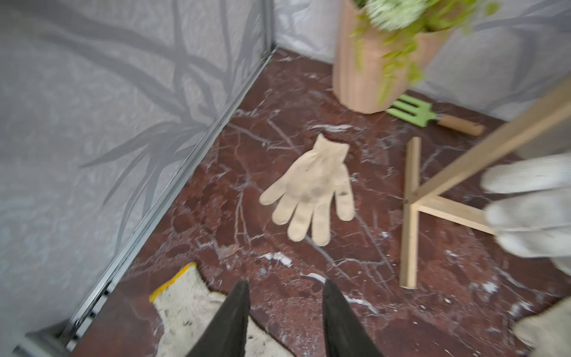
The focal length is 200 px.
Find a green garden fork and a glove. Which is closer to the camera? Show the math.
Green garden fork: at (411, 109), depth ≈ 46.2 cm
Glove: at (316, 177), depth ≈ 38.1 cm
Depths: 38.1 < 46.2
Closer: glove
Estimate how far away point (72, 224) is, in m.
0.284
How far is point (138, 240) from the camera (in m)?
0.370
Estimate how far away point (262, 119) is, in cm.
44.6
